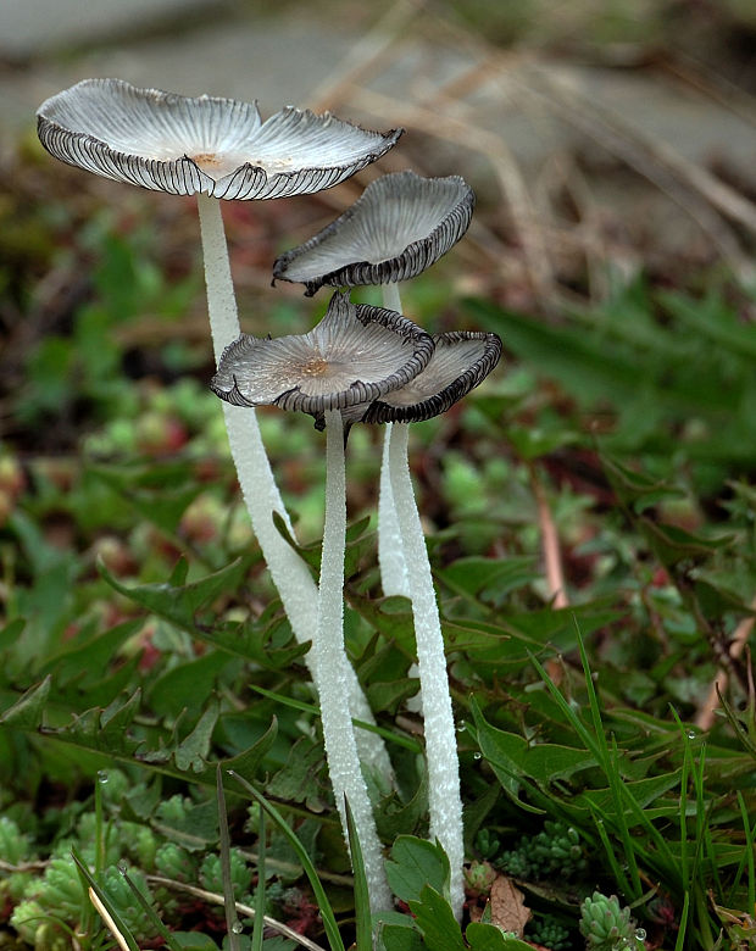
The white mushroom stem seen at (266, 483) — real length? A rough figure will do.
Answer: 9 cm
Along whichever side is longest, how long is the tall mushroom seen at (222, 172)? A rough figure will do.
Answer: 9 cm
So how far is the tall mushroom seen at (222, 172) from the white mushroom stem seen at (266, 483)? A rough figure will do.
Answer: 4 cm
